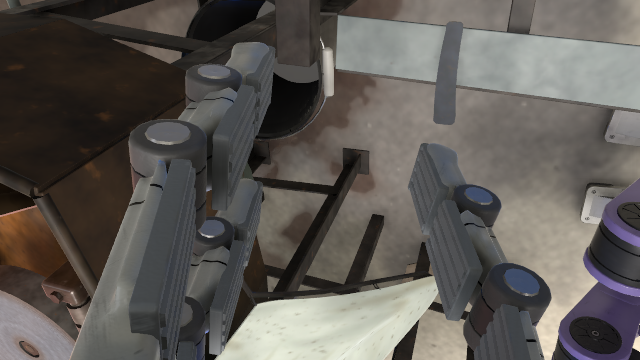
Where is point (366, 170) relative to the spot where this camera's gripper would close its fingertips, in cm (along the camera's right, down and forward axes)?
(11.3, -2.6, 101.3)

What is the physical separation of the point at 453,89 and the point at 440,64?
3.0 centimetres

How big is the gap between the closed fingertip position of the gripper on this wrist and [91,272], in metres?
0.174

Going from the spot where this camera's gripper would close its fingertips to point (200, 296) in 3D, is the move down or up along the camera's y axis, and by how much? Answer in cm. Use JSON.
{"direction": "down", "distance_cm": 3.2}

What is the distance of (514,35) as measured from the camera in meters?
0.426

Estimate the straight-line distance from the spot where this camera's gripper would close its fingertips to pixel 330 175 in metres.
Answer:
1.066

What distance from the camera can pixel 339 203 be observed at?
1.006 meters

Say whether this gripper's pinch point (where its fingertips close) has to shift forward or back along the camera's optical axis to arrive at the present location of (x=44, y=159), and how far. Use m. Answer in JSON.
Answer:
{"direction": "forward", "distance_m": 0.088}

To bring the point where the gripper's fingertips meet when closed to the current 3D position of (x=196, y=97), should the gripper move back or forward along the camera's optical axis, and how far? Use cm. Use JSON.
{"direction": "back", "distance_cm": 3.7}

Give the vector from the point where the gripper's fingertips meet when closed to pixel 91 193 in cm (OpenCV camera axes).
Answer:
(-13.5, 0.6, 9.9)

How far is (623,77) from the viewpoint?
414mm

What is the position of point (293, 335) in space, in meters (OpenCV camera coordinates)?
(-0.023, 0.136, 0.393)

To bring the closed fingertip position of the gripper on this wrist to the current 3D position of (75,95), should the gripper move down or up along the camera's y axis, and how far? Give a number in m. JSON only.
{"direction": "up", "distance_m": 0.056}

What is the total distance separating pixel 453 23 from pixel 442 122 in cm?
10.4

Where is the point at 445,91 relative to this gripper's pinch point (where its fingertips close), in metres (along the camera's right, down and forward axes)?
(0.124, -0.094, 0.318)

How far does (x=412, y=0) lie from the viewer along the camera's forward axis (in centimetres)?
92.7

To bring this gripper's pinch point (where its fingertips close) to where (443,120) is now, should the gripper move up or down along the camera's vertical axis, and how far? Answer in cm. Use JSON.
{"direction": "up", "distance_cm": 6.6}

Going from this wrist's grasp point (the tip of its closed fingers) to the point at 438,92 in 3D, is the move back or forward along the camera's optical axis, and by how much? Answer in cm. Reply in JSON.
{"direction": "forward", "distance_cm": 32.1}

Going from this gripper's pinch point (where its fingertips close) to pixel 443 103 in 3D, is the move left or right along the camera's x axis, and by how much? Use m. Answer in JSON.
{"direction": "right", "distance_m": 0.124}

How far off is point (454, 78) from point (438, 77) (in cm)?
1.6
